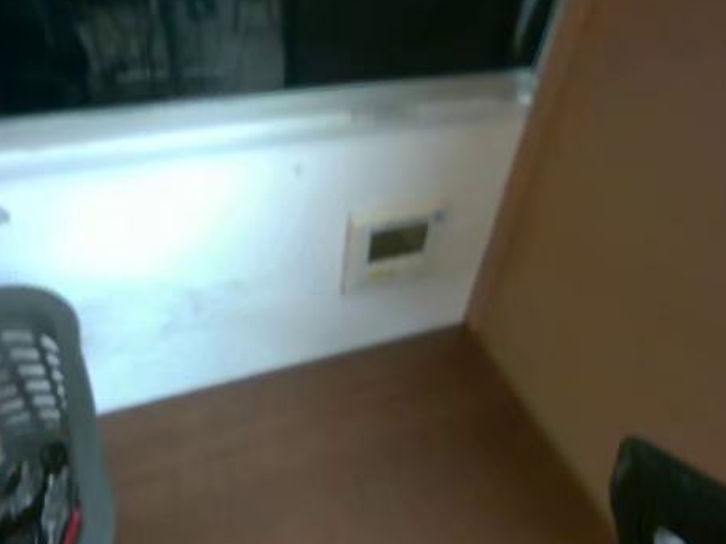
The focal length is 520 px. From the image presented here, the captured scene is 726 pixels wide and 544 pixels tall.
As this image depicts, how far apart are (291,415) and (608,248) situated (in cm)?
44.7

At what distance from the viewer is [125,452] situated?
63.7cm

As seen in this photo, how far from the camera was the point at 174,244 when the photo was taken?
0.538 m

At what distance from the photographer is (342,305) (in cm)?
71.4

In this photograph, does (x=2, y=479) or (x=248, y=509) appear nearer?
(x=2, y=479)

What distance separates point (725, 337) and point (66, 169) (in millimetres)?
603

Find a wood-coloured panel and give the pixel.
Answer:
(702,228)

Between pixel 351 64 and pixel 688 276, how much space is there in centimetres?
38.7

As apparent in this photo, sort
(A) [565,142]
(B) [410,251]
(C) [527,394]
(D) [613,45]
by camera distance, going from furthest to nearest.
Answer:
1. (C) [527,394]
2. (B) [410,251]
3. (A) [565,142]
4. (D) [613,45]

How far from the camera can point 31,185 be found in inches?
17.21

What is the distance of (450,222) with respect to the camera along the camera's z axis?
67.5 cm

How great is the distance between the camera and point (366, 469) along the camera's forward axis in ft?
2.163

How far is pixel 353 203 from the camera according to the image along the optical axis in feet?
1.951

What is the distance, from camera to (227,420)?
0.687 metres

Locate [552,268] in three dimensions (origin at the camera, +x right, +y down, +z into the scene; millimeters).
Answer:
(239, -4, 660)

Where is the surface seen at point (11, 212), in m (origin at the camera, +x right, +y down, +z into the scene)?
(-0.311, -0.052, 0.445)

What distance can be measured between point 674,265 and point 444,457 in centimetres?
36.4

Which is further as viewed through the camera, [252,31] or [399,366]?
[399,366]
